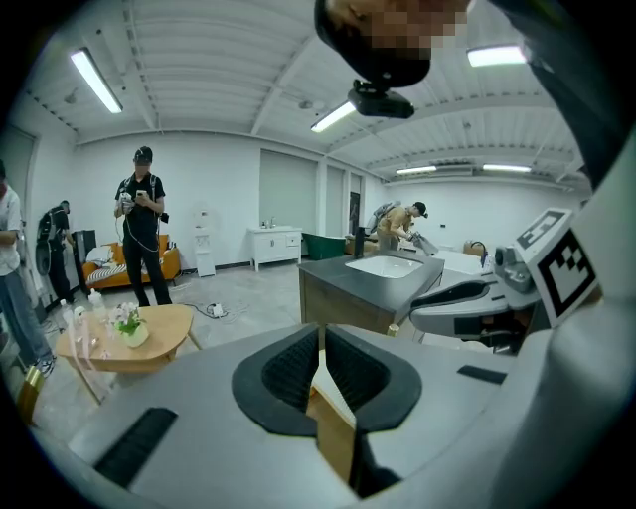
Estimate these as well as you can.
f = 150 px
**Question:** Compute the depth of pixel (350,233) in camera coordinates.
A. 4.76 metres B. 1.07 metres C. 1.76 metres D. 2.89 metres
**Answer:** A

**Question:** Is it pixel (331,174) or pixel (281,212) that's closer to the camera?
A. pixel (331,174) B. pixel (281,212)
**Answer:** B

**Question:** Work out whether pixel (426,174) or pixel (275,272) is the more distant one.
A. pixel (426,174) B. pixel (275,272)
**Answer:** A

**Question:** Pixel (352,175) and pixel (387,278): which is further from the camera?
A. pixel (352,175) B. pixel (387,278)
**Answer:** A

